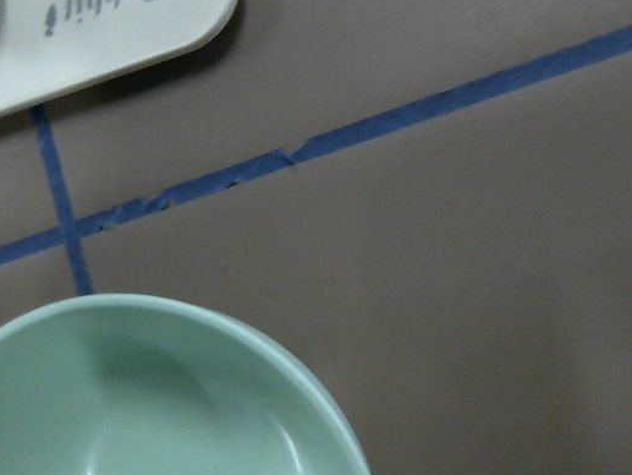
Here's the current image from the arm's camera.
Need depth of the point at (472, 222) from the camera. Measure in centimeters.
About 24.9 centimeters.
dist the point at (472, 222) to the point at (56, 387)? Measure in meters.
About 0.176 meters.
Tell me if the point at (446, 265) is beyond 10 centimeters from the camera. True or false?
True.
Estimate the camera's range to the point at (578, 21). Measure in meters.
About 0.236 meters.
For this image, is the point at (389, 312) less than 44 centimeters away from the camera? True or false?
True.
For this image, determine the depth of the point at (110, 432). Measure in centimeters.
About 19.9 centimeters.
